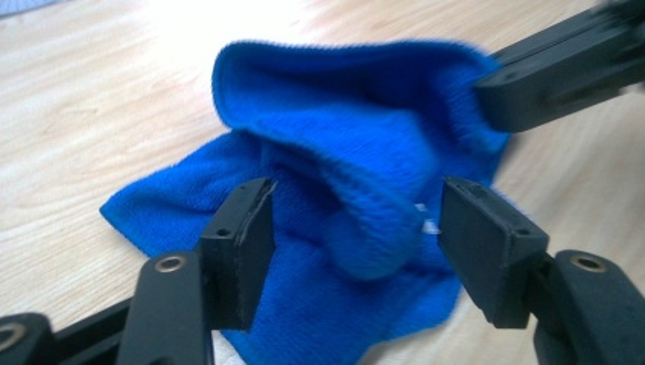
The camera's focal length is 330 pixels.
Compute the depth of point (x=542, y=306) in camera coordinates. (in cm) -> 6.4
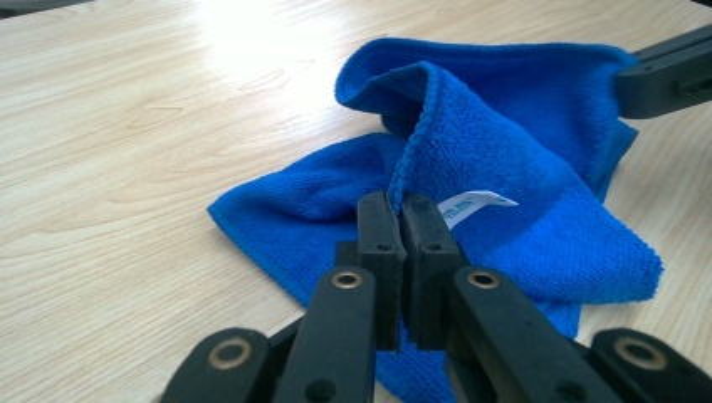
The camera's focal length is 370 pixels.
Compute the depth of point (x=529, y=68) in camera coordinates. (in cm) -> 16.7
